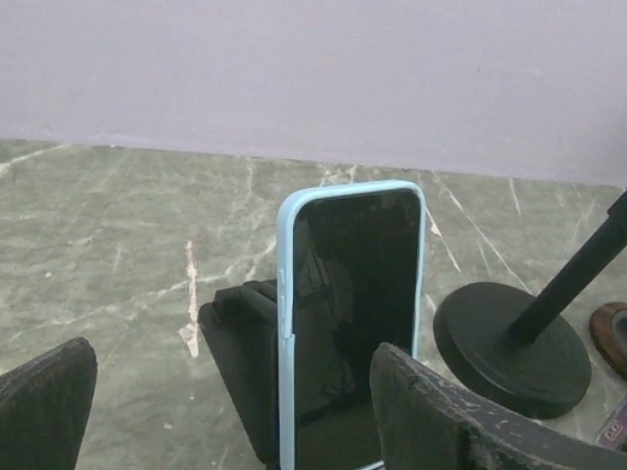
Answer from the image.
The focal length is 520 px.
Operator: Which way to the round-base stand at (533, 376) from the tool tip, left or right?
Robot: right
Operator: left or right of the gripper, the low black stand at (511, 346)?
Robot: right
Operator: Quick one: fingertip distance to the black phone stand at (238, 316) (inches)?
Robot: 7.5 inches
